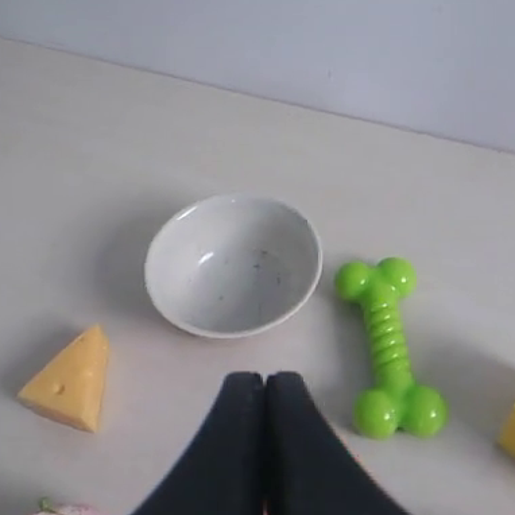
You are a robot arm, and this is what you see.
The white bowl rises 5.3 cm from the table.
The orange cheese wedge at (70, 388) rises 3.5 cm from the table.
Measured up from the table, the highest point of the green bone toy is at 3.1 cm.
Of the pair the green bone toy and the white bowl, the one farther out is the white bowl.
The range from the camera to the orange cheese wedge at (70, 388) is 44.2 cm.
